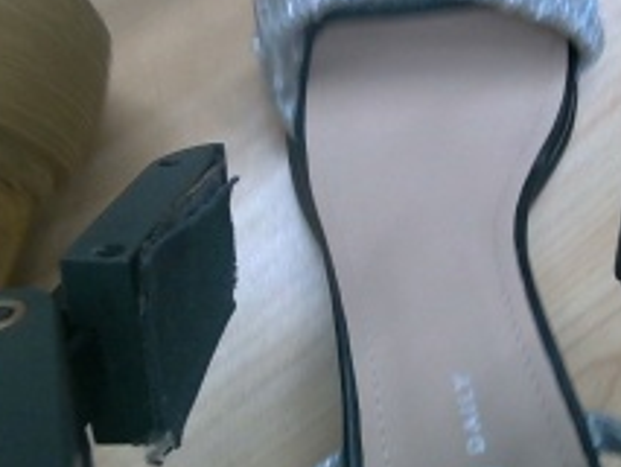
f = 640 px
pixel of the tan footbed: x=427, y=331
